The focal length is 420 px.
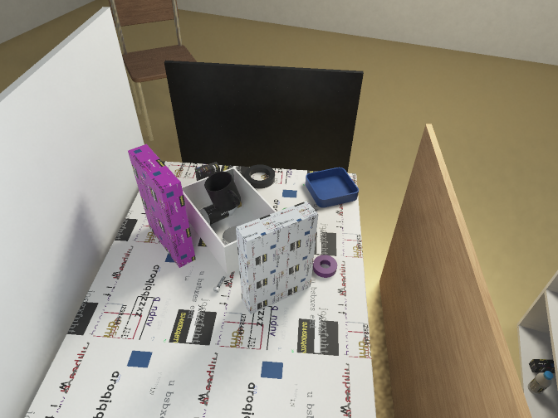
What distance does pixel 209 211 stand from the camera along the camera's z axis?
4.381 feet

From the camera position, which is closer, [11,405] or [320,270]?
[11,405]

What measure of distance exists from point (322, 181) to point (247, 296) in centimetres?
61.2

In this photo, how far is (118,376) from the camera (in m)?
1.000

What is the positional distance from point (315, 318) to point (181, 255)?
0.424m

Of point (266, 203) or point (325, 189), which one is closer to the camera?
point (266, 203)

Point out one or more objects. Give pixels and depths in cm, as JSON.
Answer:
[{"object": "tray", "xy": [331, 187], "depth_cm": 151.9}, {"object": "mug", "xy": [224, 196], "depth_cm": 127.4}, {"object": "box", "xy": [276, 255], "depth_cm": 101.8}]

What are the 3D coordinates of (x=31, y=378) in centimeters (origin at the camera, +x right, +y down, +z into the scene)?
(-58.7, 40.3, 99.4)

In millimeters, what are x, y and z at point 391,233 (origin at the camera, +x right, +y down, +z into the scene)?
(619, 135, 2278)

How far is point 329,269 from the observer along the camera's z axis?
1221mm

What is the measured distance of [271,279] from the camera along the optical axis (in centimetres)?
107.0

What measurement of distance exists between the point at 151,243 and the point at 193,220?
147 mm

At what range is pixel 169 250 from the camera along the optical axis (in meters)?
1.244

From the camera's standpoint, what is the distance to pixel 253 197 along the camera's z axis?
1.350 m

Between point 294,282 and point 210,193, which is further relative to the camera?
point 210,193

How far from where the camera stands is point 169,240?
1186mm

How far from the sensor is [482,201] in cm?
248.3

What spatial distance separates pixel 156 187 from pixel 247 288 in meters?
0.343
